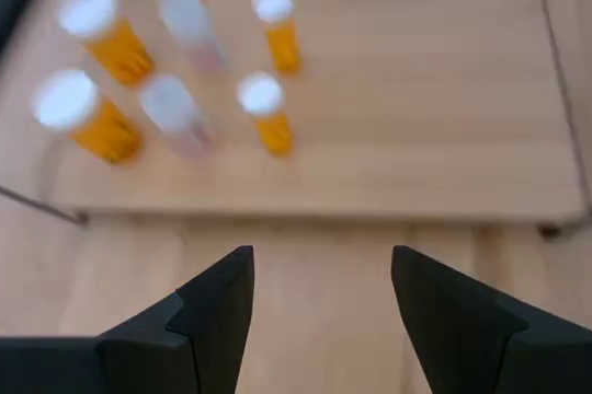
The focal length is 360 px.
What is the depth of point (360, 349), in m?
0.26
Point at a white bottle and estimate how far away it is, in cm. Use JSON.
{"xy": [188, 22], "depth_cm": 26.3}
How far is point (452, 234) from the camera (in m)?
0.28
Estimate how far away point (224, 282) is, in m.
0.08
